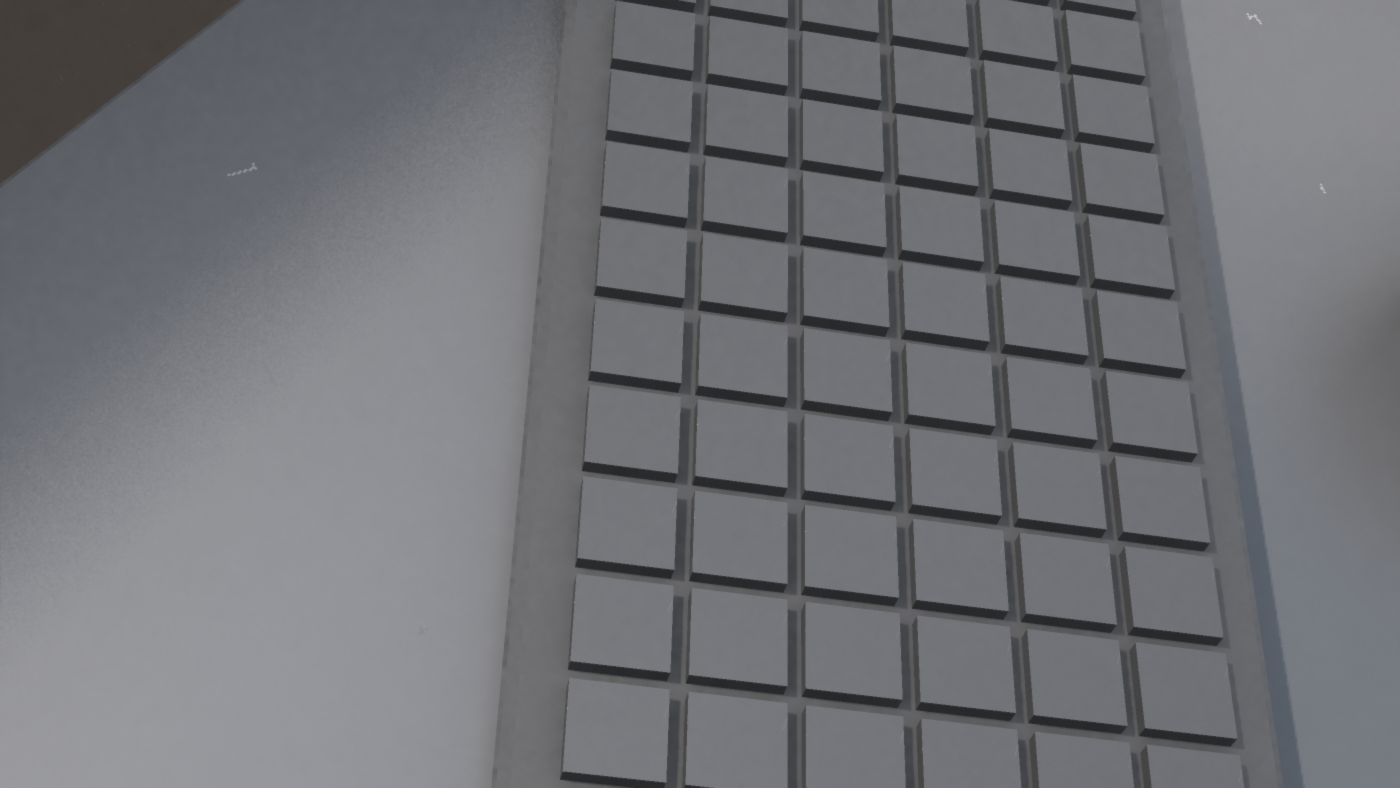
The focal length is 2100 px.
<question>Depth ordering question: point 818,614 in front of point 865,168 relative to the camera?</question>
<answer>Yes</answer>
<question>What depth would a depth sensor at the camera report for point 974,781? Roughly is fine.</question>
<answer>332 mm</answer>
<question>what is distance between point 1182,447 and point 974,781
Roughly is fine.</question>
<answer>83 mm</answer>
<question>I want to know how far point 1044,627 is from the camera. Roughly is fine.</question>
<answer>355 mm</answer>
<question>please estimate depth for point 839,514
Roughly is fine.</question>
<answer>357 mm</answer>
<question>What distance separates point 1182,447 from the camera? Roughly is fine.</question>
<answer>380 mm</answer>
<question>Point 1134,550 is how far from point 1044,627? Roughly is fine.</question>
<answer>23 mm</answer>
